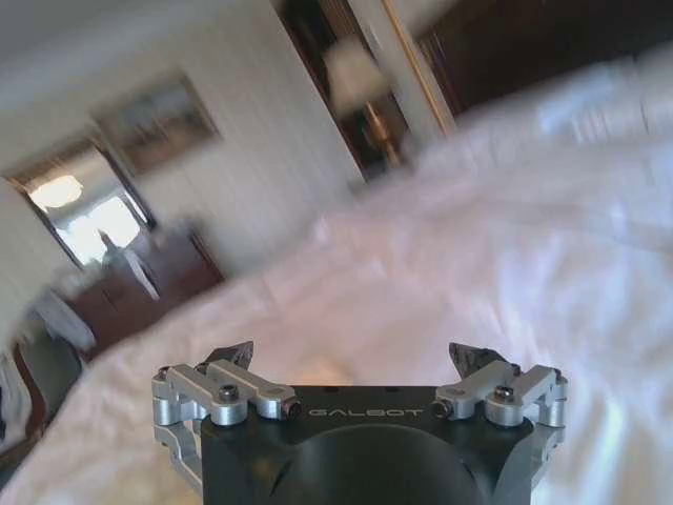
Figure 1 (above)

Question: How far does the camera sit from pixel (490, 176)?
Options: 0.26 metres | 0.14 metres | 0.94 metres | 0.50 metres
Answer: 0.94 metres

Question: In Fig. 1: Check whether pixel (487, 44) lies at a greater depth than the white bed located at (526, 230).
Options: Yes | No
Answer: Yes

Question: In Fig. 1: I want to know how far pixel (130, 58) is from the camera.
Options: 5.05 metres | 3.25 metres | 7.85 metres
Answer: 3.25 metres

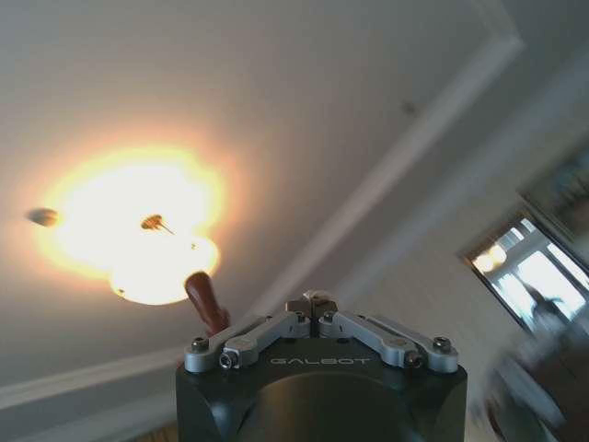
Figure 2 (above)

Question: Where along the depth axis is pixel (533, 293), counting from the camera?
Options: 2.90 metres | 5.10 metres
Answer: 2.90 metres

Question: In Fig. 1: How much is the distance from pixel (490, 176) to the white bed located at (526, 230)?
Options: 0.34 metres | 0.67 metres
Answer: 0.34 metres

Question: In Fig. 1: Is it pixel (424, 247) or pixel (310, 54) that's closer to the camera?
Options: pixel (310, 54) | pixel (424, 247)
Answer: pixel (424, 247)

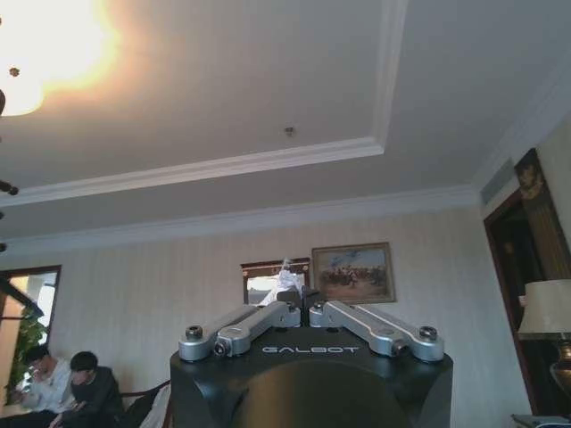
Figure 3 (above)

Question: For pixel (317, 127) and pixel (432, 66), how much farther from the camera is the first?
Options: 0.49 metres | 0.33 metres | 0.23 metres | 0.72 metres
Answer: 0.72 metres

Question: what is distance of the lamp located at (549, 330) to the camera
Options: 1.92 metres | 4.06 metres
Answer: 1.92 metres

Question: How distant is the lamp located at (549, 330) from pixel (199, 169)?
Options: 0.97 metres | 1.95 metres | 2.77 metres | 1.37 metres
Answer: 2.77 metres

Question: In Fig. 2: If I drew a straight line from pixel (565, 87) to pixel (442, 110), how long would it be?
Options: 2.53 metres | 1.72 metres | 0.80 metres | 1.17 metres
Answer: 1.17 metres

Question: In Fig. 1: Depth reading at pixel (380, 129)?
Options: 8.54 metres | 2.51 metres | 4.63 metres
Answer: 2.51 metres

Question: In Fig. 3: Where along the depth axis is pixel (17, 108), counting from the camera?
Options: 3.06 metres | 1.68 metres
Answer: 1.68 metres

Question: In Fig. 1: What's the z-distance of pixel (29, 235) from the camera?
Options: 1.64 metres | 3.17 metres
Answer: 3.17 metres

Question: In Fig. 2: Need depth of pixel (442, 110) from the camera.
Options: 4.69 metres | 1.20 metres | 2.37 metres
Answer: 2.37 metres

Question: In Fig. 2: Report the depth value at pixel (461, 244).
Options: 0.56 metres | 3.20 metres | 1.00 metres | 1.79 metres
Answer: 3.20 metres

